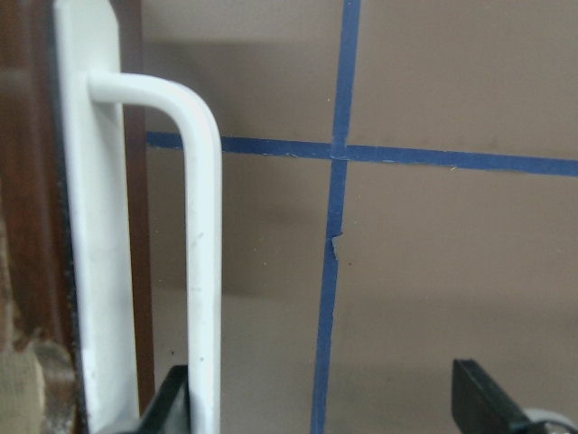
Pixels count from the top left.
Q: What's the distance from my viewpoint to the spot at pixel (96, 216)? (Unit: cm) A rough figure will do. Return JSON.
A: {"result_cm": 13}
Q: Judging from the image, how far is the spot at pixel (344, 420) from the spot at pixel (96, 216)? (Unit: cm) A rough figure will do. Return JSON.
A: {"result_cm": 25}
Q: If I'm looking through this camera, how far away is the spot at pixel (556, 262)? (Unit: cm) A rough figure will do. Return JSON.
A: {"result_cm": 26}
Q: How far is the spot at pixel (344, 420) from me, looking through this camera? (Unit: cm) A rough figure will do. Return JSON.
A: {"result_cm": 30}
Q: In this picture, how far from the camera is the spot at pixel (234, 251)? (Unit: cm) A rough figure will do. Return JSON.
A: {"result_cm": 28}
